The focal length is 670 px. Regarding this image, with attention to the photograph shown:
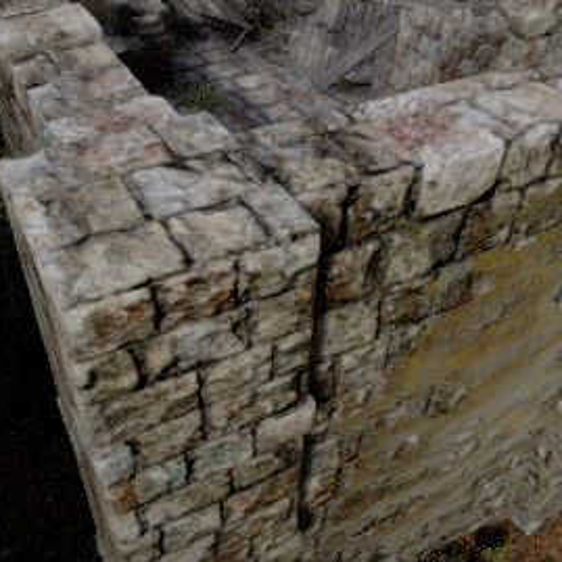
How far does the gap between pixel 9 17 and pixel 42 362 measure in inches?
228

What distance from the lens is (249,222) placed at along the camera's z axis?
3261 mm

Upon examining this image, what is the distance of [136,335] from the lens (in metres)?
3.10

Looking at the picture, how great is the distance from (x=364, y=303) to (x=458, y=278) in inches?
32.4

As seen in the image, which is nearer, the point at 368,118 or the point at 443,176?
the point at 443,176

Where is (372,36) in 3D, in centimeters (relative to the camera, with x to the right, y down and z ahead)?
(251, -679, 1807)

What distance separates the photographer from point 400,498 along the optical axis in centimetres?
656

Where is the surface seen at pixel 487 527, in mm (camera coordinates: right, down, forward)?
(2551, 3023, 8644)

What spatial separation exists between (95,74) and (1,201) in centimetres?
391

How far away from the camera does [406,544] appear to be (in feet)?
24.9

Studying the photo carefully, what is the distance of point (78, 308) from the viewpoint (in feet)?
9.30

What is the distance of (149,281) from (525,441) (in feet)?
19.3

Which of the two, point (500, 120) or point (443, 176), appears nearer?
point (443, 176)

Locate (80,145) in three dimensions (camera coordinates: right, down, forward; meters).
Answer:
(-1.14, -0.78, 3.70)

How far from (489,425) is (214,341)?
13.4ft

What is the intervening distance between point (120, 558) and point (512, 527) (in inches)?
235

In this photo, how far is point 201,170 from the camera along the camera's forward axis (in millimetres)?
3566

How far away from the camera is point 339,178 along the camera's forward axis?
3.66 meters

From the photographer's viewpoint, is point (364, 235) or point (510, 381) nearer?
point (364, 235)

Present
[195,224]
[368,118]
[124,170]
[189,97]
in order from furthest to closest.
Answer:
[189,97], [368,118], [124,170], [195,224]

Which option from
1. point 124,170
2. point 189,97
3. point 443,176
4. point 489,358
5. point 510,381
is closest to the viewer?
point 124,170

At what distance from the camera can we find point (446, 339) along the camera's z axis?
5117mm

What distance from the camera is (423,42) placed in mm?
10532
